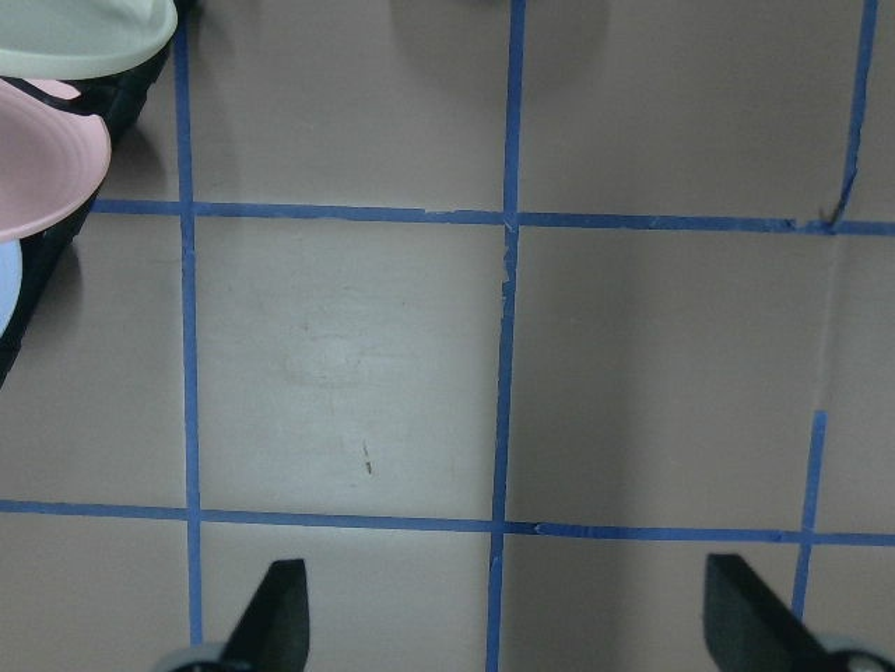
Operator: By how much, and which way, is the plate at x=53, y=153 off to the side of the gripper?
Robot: left: 28.3 cm
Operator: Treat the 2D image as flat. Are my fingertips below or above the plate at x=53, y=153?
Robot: below
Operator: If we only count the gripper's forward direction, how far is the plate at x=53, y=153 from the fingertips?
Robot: ~29.3 cm
